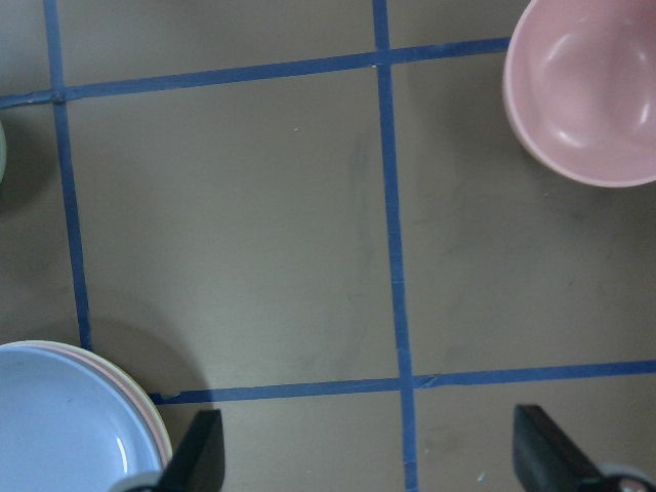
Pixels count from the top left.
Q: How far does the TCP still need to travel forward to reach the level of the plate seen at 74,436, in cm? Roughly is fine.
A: 20
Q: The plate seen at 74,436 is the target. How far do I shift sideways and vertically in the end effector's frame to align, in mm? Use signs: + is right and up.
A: (-214, -115)
